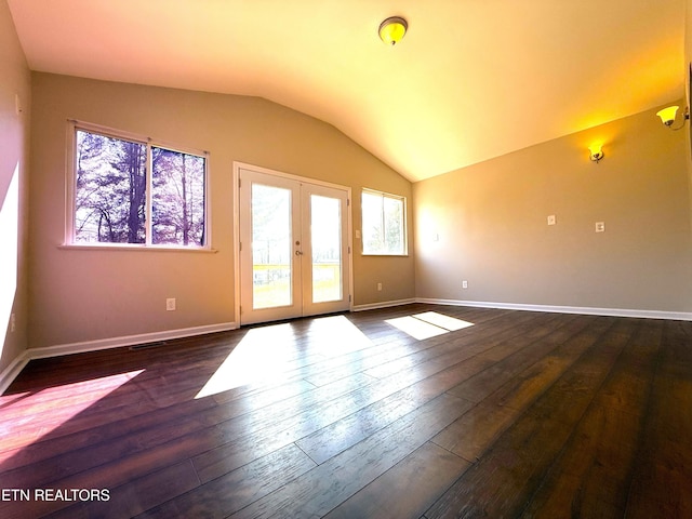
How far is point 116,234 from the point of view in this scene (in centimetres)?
254

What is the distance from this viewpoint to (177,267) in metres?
2.81

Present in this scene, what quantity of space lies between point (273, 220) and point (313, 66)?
176 cm

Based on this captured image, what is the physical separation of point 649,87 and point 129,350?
572cm

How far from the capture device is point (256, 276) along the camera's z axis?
3340mm

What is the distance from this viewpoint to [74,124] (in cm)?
237

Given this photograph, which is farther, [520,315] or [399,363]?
[520,315]

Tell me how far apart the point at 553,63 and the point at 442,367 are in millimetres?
3193

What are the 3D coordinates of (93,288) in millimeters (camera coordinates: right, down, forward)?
(-2209, 251, 2393)

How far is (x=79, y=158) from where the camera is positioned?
240 centimetres

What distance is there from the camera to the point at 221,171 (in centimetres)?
312

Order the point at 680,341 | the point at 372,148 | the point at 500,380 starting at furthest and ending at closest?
the point at 372,148, the point at 680,341, the point at 500,380

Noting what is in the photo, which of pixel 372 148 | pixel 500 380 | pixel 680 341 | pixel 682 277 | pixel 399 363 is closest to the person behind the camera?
pixel 500 380

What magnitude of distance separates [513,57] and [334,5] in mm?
1836

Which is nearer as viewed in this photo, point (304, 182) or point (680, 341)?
point (680, 341)

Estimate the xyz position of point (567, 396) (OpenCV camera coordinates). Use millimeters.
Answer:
(1110, 687, 1373)

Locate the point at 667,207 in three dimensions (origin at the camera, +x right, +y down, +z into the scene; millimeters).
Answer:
(3583, -584, 3045)

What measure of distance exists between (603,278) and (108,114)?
569 cm

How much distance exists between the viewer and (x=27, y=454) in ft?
3.31

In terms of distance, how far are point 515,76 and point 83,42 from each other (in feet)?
12.9

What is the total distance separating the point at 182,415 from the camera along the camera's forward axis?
49.8 inches

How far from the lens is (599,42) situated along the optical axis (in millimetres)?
2518

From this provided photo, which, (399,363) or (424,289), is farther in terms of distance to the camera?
(424,289)
